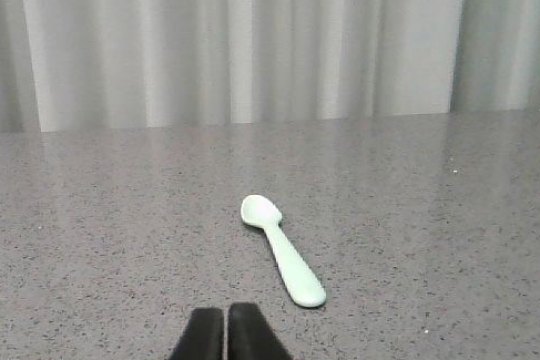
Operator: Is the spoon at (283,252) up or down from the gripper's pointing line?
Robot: Down.
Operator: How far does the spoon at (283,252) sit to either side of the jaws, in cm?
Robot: 4.8 cm to the right.
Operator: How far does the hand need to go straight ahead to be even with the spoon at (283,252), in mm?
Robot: About 248 mm.
